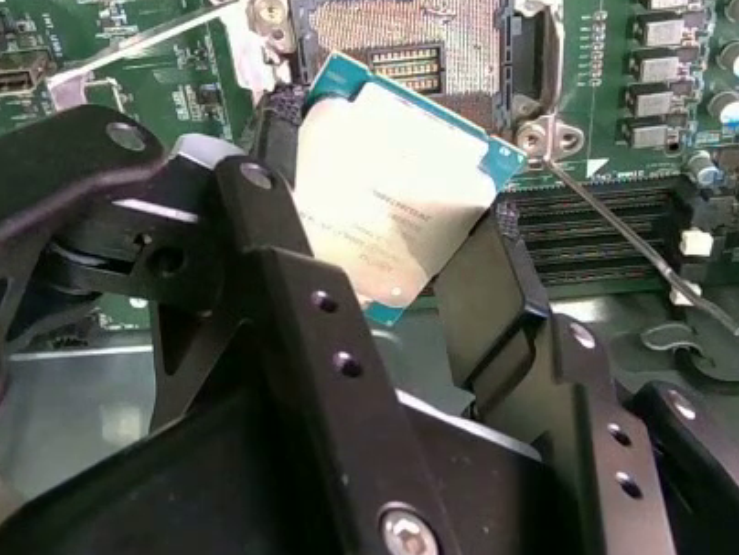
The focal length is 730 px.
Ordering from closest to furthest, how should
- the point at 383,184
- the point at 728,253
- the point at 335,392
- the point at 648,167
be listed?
1. the point at 335,392
2. the point at 383,184
3. the point at 648,167
4. the point at 728,253

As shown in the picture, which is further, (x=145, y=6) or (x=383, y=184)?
(x=145, y=6)

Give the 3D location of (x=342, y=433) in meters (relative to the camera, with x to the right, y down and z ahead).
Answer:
(-0.003, 0.015, 0.070)

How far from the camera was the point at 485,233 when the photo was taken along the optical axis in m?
0.152

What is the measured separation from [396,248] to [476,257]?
18mm

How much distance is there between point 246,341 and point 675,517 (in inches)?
2.66

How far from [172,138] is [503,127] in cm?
9.9

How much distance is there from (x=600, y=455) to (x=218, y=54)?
15.5 cm

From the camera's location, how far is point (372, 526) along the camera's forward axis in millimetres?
63

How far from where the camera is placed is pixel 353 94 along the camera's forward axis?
138 mm

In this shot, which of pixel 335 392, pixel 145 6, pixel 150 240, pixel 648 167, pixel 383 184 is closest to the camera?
pixel 335 392

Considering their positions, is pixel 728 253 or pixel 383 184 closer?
pixel 383 184

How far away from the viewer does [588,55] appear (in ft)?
0.664

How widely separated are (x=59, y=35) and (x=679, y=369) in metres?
0.214

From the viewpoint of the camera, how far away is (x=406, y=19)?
19.2 cm

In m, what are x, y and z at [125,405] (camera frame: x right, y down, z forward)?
(-0.082, 0.043, 0.241)

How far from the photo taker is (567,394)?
0.104m

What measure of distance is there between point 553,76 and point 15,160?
0.155m

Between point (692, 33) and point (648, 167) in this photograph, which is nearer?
point (692, 33)

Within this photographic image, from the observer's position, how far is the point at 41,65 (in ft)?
0.636

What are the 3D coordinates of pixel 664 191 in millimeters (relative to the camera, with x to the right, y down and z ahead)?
(92, -27, 229)

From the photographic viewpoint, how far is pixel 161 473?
0.213ft

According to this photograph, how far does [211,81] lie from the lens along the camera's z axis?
0.670ft
